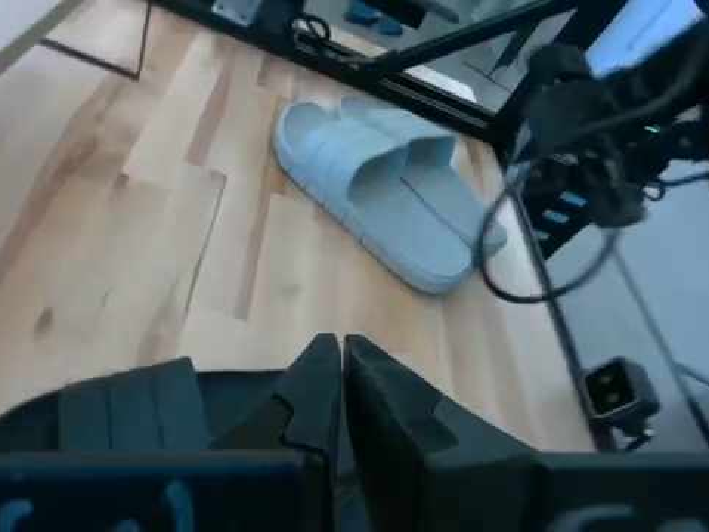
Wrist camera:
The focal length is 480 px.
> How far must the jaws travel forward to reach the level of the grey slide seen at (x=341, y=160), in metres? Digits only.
0.381
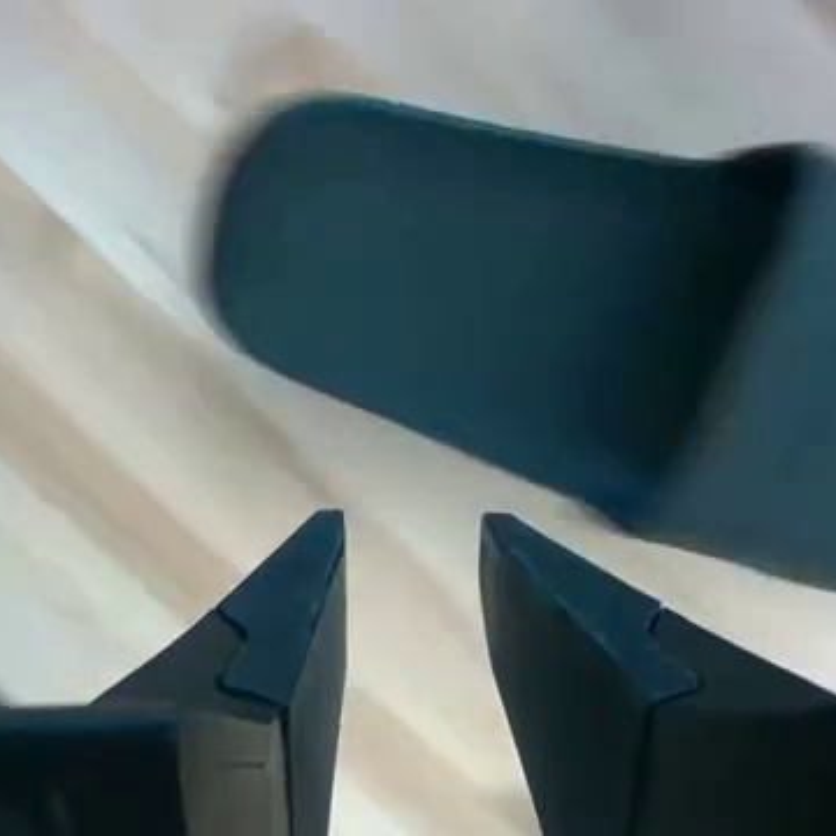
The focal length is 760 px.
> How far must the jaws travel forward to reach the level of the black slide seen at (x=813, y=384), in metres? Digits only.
0.085
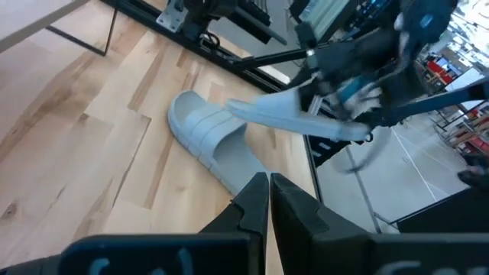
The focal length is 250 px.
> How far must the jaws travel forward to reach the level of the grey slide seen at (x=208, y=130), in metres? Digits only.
0.299
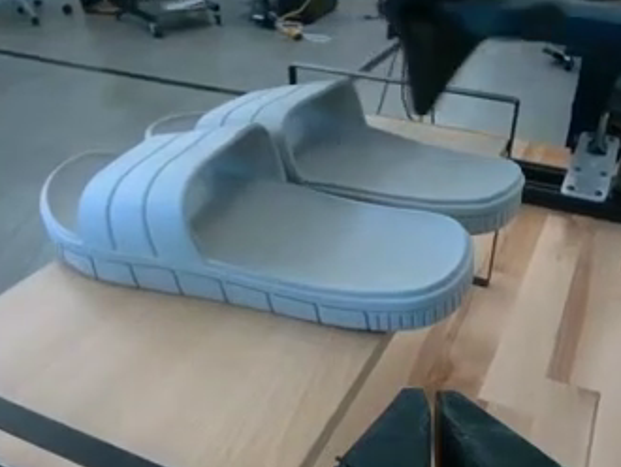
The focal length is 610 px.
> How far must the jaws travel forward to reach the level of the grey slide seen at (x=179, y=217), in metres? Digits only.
0.222
